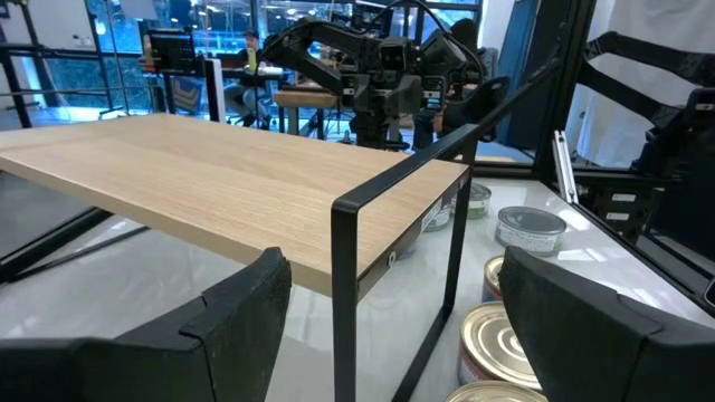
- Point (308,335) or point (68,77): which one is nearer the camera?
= point (308,335)
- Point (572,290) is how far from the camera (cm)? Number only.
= 7.5
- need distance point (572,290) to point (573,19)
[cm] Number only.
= 73.9
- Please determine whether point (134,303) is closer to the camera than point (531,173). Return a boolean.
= true
